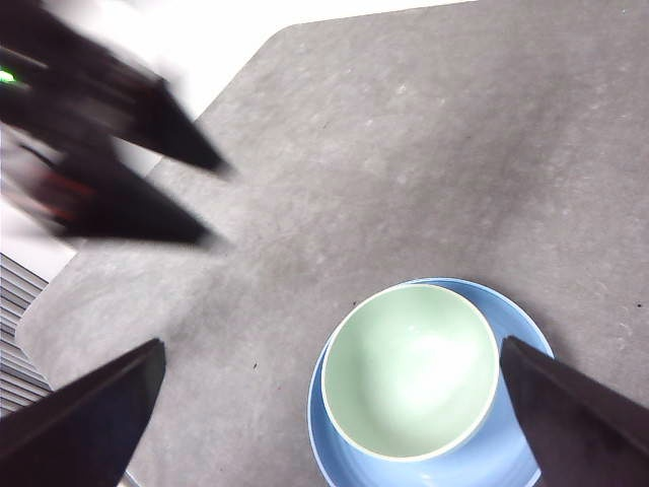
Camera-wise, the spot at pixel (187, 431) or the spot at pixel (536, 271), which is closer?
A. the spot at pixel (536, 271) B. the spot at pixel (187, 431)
A. the spot at pixel (536, 271)
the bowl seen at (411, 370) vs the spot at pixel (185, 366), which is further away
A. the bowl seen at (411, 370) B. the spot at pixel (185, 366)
B. the spot at pixel (185, 366)
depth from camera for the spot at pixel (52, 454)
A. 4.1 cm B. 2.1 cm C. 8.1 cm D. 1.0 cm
C. 8.1 cm
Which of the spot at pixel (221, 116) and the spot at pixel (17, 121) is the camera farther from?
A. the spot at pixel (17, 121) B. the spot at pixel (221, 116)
B. the spot at pixel (221, 116)
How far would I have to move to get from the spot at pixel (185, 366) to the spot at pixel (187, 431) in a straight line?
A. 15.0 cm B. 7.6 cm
B. 7.6 cm
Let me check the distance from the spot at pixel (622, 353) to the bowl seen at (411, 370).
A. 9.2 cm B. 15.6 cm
B. 15.6 cm
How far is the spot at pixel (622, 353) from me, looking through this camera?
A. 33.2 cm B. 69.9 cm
A. 33.2 cm
